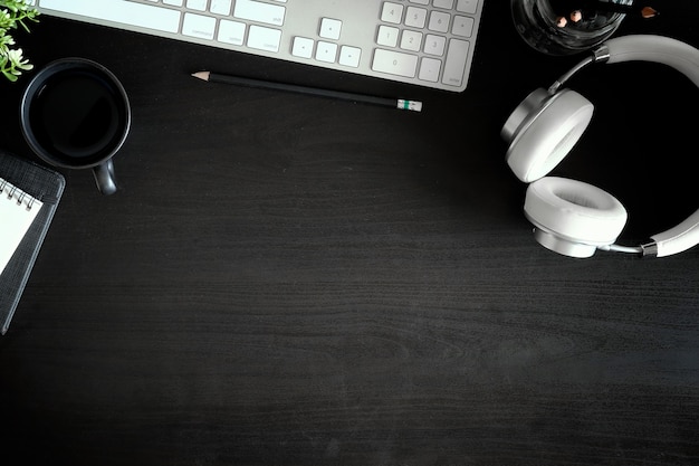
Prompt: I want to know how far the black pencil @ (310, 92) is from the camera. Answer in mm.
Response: ~854 millimeters

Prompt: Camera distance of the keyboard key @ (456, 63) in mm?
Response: ~857 millimeters

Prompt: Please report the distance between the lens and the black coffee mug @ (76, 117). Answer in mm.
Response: ~845 millimeters

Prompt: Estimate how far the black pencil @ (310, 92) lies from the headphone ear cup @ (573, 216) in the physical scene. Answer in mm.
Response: ~226 millimeters

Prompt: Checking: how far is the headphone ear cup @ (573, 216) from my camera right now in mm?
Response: ~814 millimeters

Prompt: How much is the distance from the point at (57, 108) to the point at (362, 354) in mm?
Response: ~315 millimeters

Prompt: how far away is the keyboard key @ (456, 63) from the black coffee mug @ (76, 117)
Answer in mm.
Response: ~302 millimeters

